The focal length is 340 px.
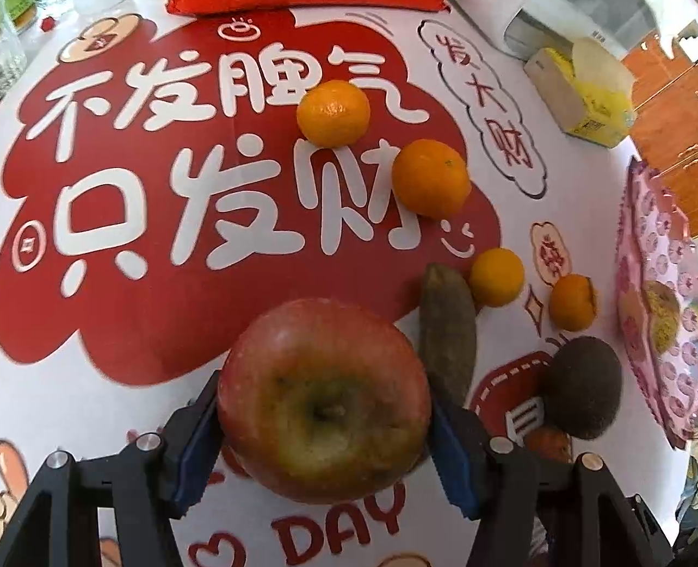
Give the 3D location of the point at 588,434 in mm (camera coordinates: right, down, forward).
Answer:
(156, 93, 157)

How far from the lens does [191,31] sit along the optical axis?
0.608 feet

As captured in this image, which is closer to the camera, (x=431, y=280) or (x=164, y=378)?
(x=164, y=378)

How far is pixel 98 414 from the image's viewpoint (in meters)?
0.12

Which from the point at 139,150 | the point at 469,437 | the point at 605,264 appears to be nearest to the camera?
the point at 469,437

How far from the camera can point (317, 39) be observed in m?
0.21

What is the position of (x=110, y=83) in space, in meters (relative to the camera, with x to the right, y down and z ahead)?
(-0.160, -0.142, 0.157)

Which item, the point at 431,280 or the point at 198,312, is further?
the point at 431,280

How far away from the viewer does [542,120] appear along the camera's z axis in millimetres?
278

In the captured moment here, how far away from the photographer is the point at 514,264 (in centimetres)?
17.1

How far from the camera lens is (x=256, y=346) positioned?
0.08 meters

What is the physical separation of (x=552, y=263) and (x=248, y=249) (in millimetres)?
216

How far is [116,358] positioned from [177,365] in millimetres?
32

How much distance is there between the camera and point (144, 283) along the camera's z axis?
0.458 feet

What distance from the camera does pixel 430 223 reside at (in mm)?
195

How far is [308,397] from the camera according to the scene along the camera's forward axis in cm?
8.0

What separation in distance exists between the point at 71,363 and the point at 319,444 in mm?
134

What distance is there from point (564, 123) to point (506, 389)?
293 mm

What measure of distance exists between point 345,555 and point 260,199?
0.20 metres

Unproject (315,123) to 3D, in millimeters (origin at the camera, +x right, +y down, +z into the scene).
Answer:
(-16, -84, 159)

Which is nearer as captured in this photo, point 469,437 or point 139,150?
point 469,437

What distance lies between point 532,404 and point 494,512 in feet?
0.54

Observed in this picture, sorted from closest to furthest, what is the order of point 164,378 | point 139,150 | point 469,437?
point 469,437 → point 164,378 → point 139,150
